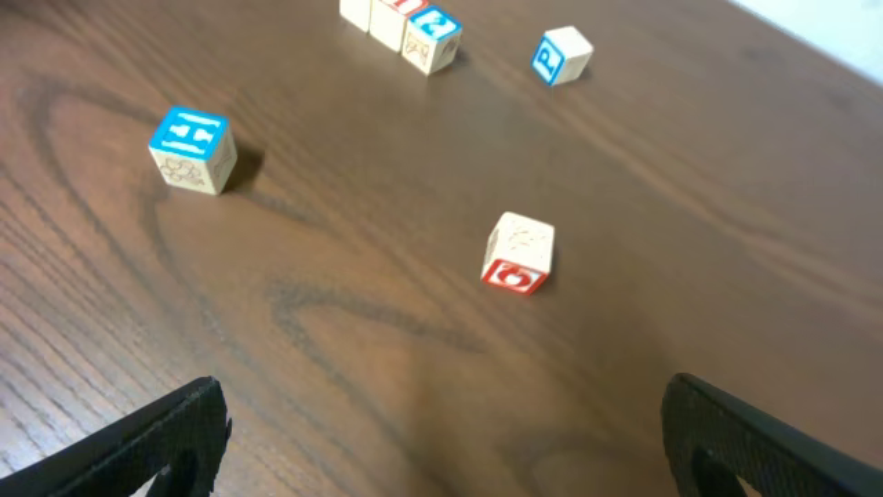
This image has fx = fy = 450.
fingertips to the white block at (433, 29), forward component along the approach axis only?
27.5 cm.
